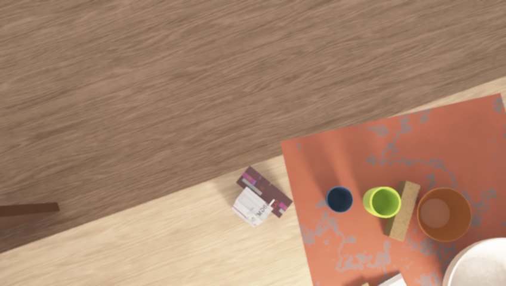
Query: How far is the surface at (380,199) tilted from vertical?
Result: 90°.
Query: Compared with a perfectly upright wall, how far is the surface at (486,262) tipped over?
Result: 89°.
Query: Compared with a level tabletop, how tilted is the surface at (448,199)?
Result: 57°.
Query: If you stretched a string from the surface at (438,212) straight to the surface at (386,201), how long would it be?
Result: 106 mm.
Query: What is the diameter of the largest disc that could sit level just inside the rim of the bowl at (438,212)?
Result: 102 mm.
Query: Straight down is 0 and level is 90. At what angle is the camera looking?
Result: 6°.
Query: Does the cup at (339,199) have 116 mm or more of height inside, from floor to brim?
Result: No.
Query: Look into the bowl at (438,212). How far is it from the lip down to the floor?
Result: 49 mm.
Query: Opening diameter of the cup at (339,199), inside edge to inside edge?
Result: 49 mm.
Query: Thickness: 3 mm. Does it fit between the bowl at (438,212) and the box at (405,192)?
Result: Yes.
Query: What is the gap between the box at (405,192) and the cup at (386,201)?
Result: 6 mm.
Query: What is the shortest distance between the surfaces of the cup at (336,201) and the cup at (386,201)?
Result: 28 mm.
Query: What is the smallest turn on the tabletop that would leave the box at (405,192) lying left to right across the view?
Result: 71°.
